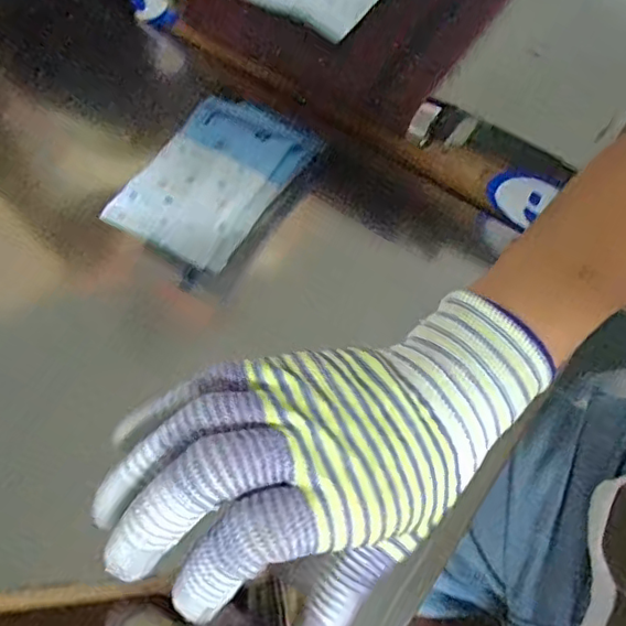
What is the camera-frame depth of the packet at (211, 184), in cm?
47.1
